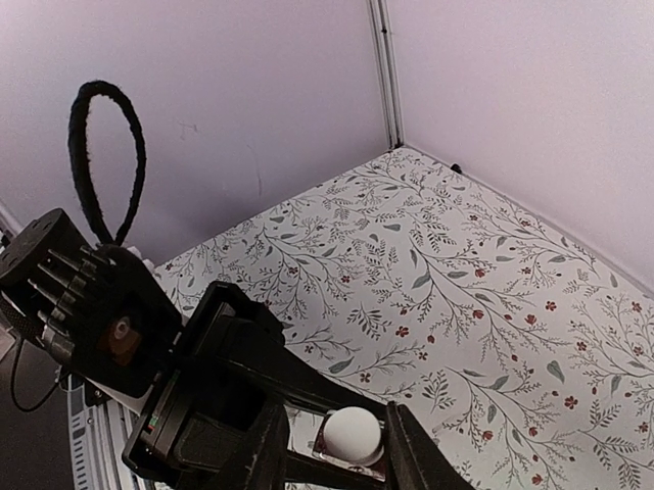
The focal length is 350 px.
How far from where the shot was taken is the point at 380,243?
568 mm

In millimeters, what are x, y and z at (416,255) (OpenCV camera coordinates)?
(138, 20, 532)

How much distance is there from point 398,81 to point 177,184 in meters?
0.536

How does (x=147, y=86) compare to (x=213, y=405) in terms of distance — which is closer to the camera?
(x=213, y=405)

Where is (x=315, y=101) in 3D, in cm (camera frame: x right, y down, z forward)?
(-2.7, -30.2, 70.2)

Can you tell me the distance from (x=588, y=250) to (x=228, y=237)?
2.134 ft

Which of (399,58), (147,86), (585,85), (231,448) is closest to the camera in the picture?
(231,448)

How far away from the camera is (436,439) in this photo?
0.322 meters

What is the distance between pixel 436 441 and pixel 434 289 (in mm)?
217

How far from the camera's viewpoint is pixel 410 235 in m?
0.569

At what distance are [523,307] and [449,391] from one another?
161mm

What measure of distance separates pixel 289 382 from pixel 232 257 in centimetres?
51.7

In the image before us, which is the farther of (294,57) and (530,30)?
(294,57)

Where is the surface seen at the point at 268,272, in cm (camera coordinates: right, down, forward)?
(-9.9, 4.8, 57.1)

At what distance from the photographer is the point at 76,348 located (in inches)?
2.56

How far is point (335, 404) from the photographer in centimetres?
11.8

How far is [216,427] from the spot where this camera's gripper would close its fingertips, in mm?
51

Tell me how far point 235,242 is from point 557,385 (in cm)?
57.6

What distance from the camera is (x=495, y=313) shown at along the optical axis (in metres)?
0.422

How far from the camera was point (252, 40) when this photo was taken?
1.862 feet

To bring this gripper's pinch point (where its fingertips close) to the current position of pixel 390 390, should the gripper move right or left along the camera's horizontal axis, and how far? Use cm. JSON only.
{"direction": "right", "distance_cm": 7.2}

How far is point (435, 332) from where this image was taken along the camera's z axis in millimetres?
425

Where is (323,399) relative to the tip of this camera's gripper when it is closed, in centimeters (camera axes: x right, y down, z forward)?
(-0.3, 0.5, 2.6)

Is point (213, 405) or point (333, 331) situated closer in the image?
point (213, 405)

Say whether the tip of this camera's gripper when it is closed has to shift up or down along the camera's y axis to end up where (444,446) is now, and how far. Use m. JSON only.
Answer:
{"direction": "down", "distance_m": 0.165}

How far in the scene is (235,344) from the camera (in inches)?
5.25

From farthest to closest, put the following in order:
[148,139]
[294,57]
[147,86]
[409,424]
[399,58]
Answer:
[399,58]
[294,57]
[148,139]
[147,86]
[409,424]
